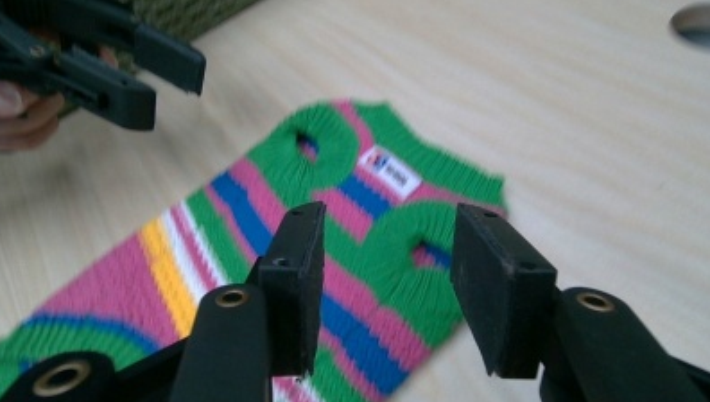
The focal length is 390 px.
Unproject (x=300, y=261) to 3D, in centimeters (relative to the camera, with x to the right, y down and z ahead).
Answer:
(-1.0, 1.1, 7.3)

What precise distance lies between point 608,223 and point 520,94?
9.5 centimetres

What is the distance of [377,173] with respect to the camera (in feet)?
0.721

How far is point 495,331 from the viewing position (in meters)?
0.077

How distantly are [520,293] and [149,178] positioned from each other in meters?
0.259

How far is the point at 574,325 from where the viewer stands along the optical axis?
2.42 inches

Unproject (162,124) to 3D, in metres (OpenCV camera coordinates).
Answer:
(-0.146, -0.058, 0.292)

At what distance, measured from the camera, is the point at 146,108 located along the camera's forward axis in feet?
0.584

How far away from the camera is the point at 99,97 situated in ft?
0.567

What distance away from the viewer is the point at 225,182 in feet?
0.787

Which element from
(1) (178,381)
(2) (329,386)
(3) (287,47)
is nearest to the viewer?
(1) (178,381)

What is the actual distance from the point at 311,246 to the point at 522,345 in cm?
4.5

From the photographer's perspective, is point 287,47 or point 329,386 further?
point 287,47

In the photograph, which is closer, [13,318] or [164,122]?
[13,318]

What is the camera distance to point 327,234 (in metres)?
0.208

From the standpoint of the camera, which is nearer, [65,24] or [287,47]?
[65,24]

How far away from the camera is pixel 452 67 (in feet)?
0.867

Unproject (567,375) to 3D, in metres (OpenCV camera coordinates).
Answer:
(0.035, 0.029, 0.065)

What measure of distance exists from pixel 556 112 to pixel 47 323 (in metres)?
0.308

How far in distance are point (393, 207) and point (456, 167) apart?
4.2 cm

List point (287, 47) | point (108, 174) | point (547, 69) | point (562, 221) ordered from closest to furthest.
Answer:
point (562, 221)
point (547, 69)
point (108, 174)
point (287, 47)

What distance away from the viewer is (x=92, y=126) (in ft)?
1.016

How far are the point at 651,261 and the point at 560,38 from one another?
16.0 cm
